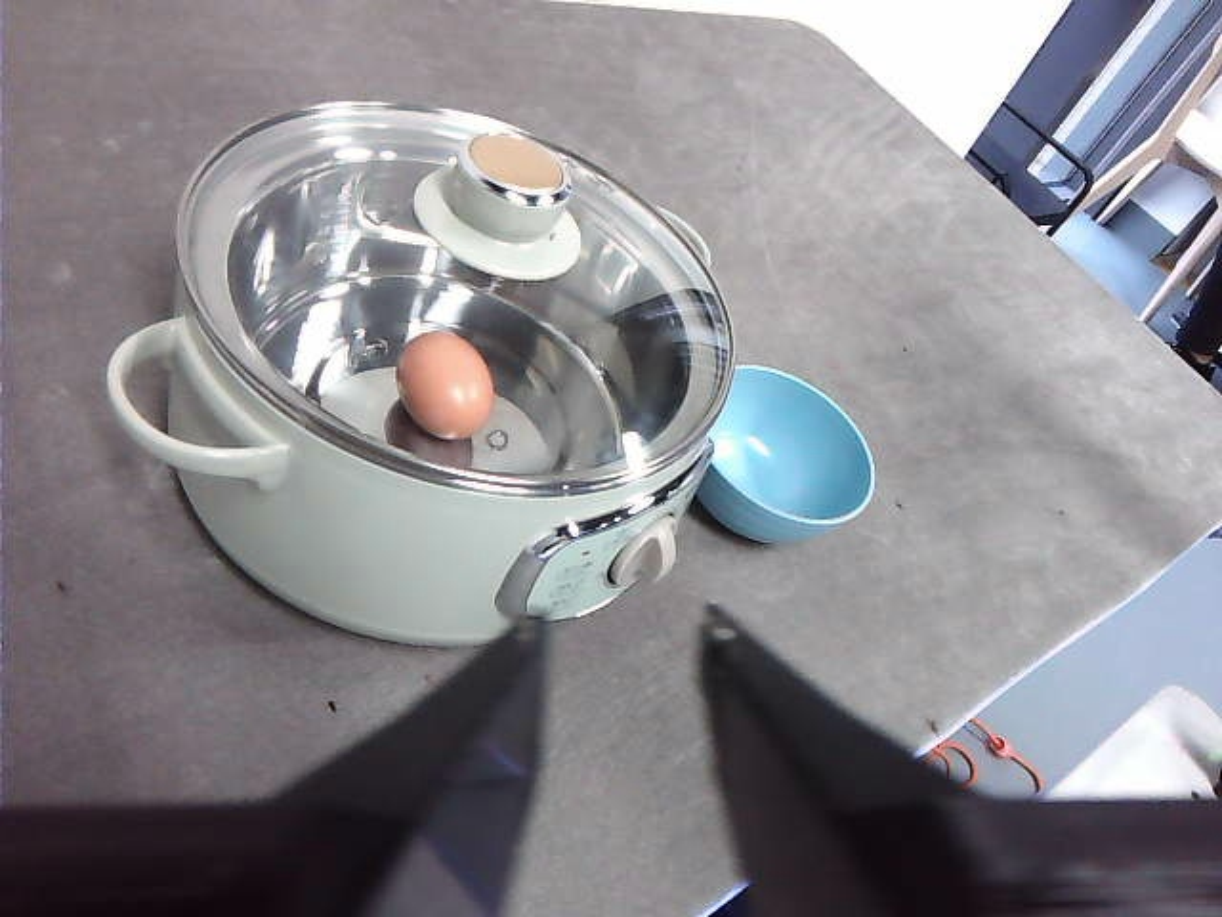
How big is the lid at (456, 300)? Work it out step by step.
Actual size ≈ 23.1 cm
Opposite edges: (194, 179), (712, 419)
Size in the image = √((712 − 194)² + (419 − 179)²) = 571 px
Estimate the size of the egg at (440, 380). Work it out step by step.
Actual size ≈ 4.9 cm
Opposite edges: (407, 347), (483, 423)
Size in the image = √((483 − 407)² + (423 − 347)²) = 107 px
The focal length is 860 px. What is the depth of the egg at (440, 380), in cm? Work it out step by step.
Depth = focal length × actual size ÷ size in the image = 860 × 4.9 ÷ 107 = 39.4 cm
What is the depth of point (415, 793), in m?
0.079
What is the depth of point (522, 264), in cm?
33.8
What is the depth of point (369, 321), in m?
0.446
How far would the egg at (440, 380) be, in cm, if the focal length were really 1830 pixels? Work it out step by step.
Depth = focal length × actual size ÷ size in the image = 1830 × 4.9 ÷ 107 = 83.8 cm
